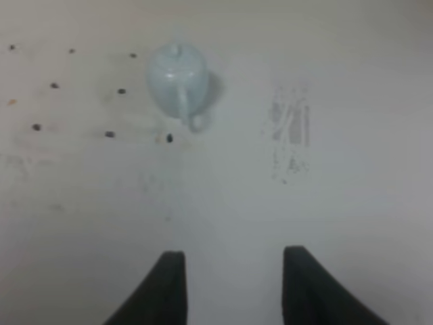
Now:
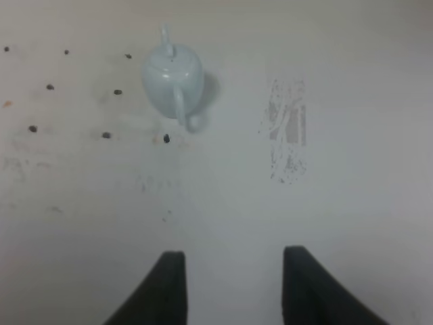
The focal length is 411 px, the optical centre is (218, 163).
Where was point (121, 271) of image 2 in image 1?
[121, 269]
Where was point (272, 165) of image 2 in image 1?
[275, 166]
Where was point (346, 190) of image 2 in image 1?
[349, 192]
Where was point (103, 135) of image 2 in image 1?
[105, 134]
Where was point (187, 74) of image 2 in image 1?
[190, 73]
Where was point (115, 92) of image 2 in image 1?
[119, 91]
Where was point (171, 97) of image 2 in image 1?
[174, 96]
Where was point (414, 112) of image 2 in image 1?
[419, 114]
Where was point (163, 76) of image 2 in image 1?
[167, 75]
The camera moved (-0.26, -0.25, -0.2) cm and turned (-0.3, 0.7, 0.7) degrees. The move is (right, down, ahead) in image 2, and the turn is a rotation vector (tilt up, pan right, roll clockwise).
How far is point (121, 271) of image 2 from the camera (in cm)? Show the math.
Same point in image 1: (121, 269)
Lens distortion: small
With the camera's turn undone = (121, 269) rotated by (0.3, -0.7, -0.7) degrees = (117, 268)
Shift in x = 117 - 121 = -4 px, too small to triangulate
Depth by eye ≈ 37.5 cm
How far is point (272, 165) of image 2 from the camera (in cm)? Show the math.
Same point in image 1: (275, 166)
Lens distortion: small
With the camera's turn undone = (275, 166) rotated by (0.3, -0.7, -0.7) degrees = (270, 163)
Shift in x = 270 - 272 = -2 px, too small to triangulate
Depth by eye ≈ 44.9 cm
